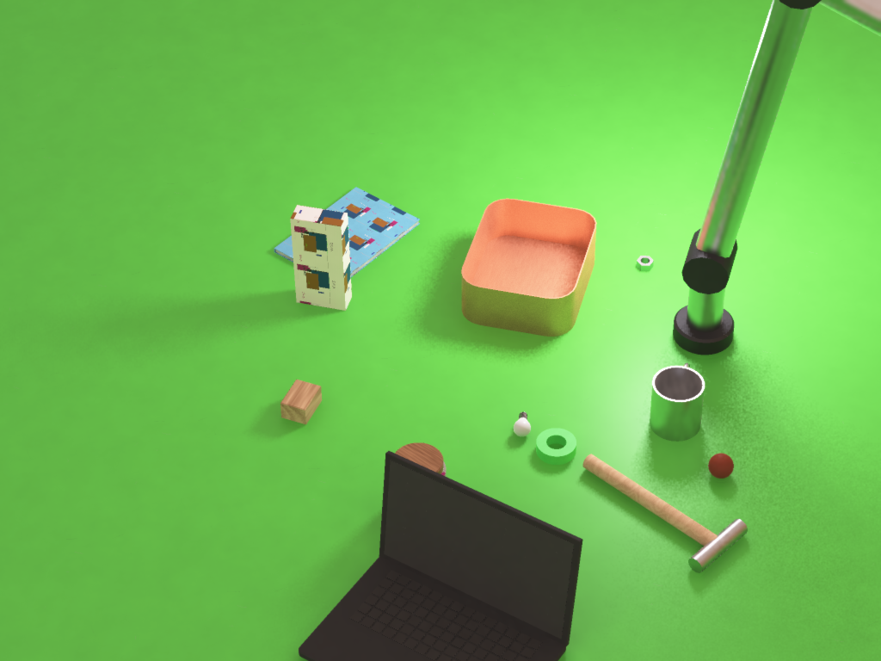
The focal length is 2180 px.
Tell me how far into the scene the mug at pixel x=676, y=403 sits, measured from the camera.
About 342 centimetres.
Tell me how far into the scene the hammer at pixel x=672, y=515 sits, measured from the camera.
About 333 centimetres.
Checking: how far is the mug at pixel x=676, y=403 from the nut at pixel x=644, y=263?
About 43 centimetres.
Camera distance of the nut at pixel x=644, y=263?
About 378 centimetres.
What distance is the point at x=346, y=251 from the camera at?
About 366 centimetres.
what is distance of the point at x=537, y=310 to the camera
About 363 centimetres.
